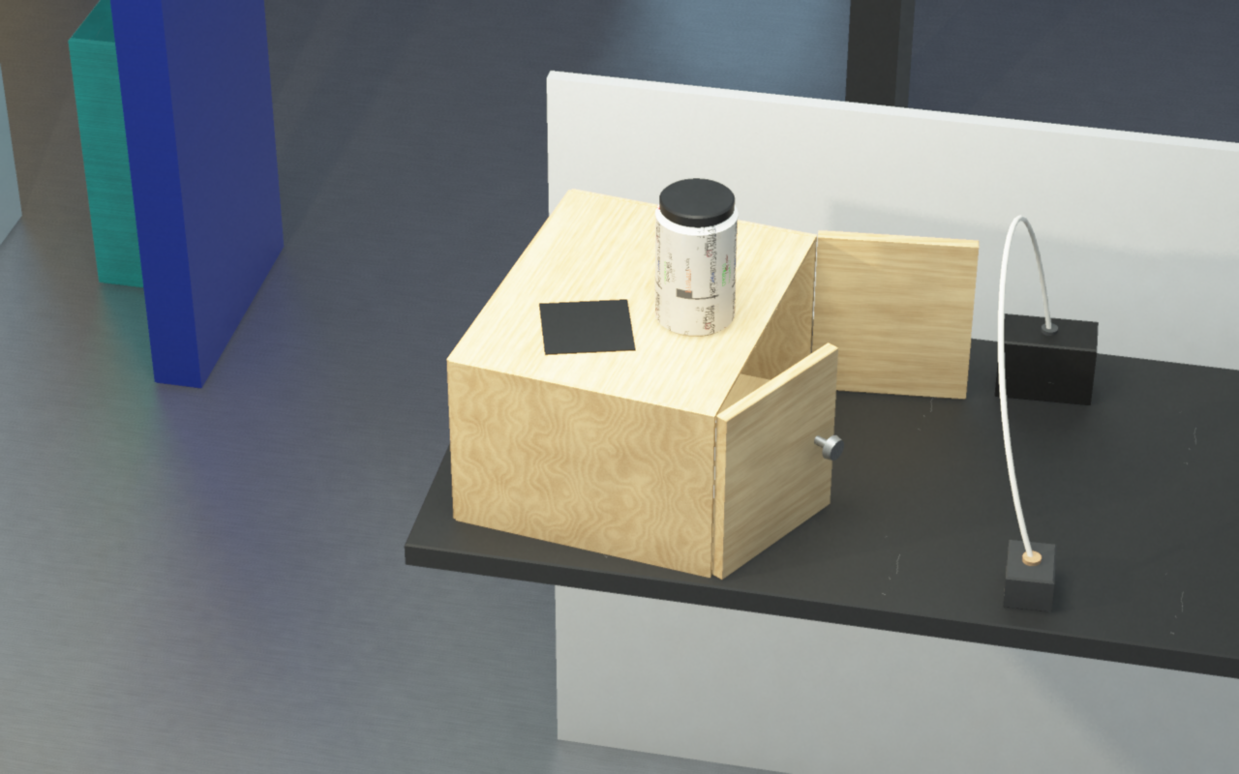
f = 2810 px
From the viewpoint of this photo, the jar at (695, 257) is 9.6 ft away.
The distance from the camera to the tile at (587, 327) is 9.8 ft.
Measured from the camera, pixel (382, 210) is 17.6 ft away.
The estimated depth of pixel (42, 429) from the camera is 15.7 ft.
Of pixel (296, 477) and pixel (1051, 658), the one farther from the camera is pixel (296, 477).
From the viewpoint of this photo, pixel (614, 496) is 9.8 ft away.
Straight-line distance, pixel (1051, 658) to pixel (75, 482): 5.6 ft.
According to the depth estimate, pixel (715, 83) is 18.9 ft from the camera.
